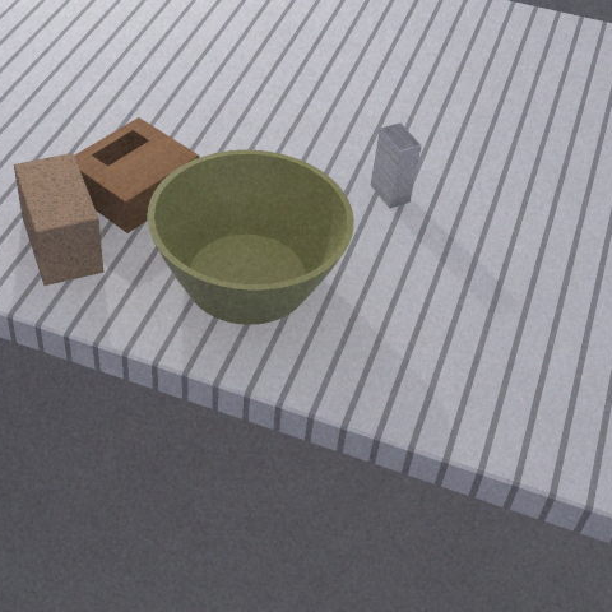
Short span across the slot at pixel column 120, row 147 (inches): 0.8 inches
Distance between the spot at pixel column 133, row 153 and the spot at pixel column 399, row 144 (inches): 8.1 inches
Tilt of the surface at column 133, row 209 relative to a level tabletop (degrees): 90 degrees
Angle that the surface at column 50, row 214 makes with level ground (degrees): 0 degrees
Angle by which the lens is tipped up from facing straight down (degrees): 43 degrees
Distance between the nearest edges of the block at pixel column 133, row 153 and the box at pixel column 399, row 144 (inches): 5.5 inches
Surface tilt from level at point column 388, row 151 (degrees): 90 degrees
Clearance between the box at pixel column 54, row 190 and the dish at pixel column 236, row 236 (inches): 1.4 inches
